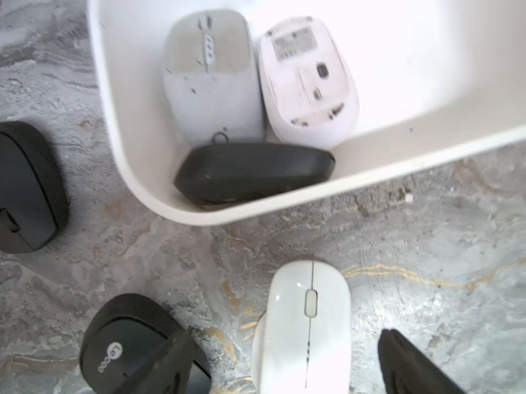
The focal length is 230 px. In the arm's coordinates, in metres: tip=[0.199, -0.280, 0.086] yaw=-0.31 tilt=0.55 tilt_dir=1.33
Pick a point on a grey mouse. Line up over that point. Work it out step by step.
Grey mouse: pixel (208, 71)
Where the gripper would land: (288, 299)
Offset right in the image ≈ -0.049 m
Offset up in the image ≈ 0.134 m
Image right, in the arm's axes = (cos(yaw), sin(yaw)) = (cos(-0.31), sin(-0.31)) = (0.952, -0.305)
Image up, in the arm's axes = (-sin(yaw), cos(yaw)) = (0.305, 0.952)
Move = offset right × image right + offset up × image up = -0.049 × (0.952, -0.305) + 0.134 × (0.305, 0.952) = (-0.006, 0.143) m
Target = tip + move = (0.199, -0.280) + (-0.006, 0.143) = (0.193, -0.137) m
Length of the move = √((-0.006)² + 0.143²) = 0.143 m
Lined up before the move (within 0.02 m)? 0.143 ≥ 0.02, so no
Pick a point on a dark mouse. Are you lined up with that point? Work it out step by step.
Dark mouse: pixel (254, 170)
Where the gripper would land: (288, 299)
Offset right in the image ≈ -0.018 m
Offset up in the image ≈ 0.071 m
Image right, in the arm's axes = (cos(yaw), sin(yaw)) = (cos(-0.31), sin(-0.31)) = (0.952, -0.305)
Image up, in the arm's axes = (-sin(yaw), cos(yaw)) = (0.305, 0.952)
Move = offset right × image right + offset up × image up = -0.018 × (0.952, -0.305) + 0.071 × (0.305, 0.952) = (0.005, 0.073) m
Target = tip + move = (0.199, -0.280) + (0.005, 0.073) = (0.204, -0.207) m
Length of the move = √(0.005² + 0.073²) = 0.073 m
Lined up (within 0.02 m)? 0.073 ≥ 0.02, so no
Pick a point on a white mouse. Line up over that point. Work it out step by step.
White mouse: pixel (305, 332)
Where the gripper would land: (288, 299)
Offset right in the image ≈ 0.010 m
Offset up in the image ≈ -0.019 m
Image right, in the arm's axes = (cos(yaw), sin(yaw)) = (cos(-0.31), sin(-0.31)) = (0.952, -0.305)
Image up, in the arm's axes = (-sin(yaw), cos(yaw)) = (0.305, 0.952)
Move = offset right × image right + offset up × image up = 0.010 × (0.952, -0.305) + (-0.019) × (0.305, 0.952) = (0.004, -0.021) m
Target = tip + move = (0.199, -0.280) + (0.004, -0.021) = (0.203, -0.301) m
Length of the move = √(0.004² + (-0.021)²) = 0.021 m
Lined up before the move (within 0.02 m)? 0.021 ≥ 0.02, so no
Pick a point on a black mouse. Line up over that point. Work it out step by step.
Black mouse: pixel (13, 188)
Where the gripper would land: (288, 299)
Offset right in the image ≈ -0.193 m
Offset up in the image ≈ 0.069 m
Image right, in the arm's axes = (cos(yaw), sin(yaw)) = (cos(-0.31), sin(-0.31)) = (0.952, -0.305)
Image up, in the arm's axes = (-sin(yaw), cos(yaw)) = (0.305, 0.952)
Move = offset right × image right + offset up × image up = -0.193 × (0.952, -0.305) + 0.069 × (0.305, 0.952) = (-0.163, 0.125) m
Target = tip + move = (0.199, -0.280) + (-0.163, 0.125) = (0.036, -0.155) m
Length of the move = √((-0.163)² + 0.125²) = 0.205 m
Lined up before the move (within 0.02 m)? 0.205 ≥ 0.02, so no
